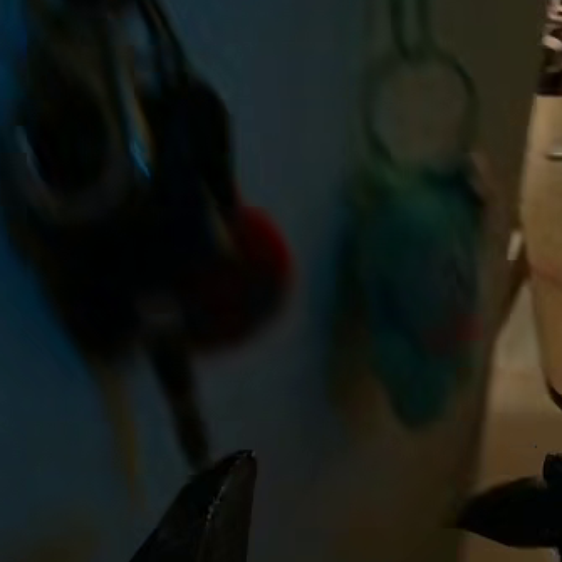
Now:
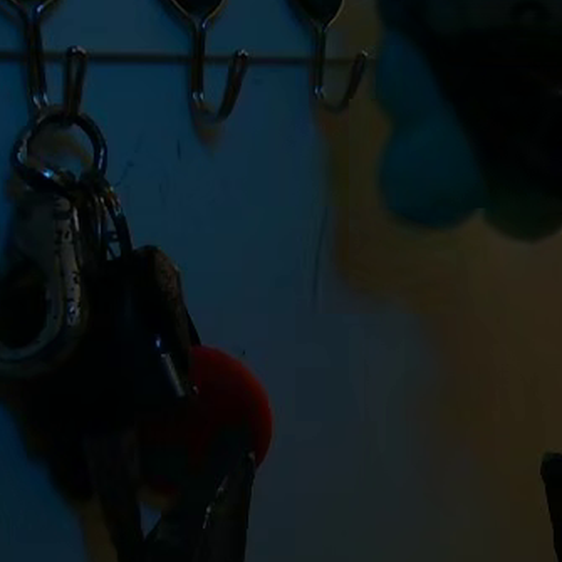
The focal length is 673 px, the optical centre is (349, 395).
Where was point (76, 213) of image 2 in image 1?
moved
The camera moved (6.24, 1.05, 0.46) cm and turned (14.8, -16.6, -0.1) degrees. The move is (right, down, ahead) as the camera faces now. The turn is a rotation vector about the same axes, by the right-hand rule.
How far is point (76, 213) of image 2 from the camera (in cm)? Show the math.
Same point in image 1: it moved, so can't triangulate
Depth by eye ≈ 13.6 cm
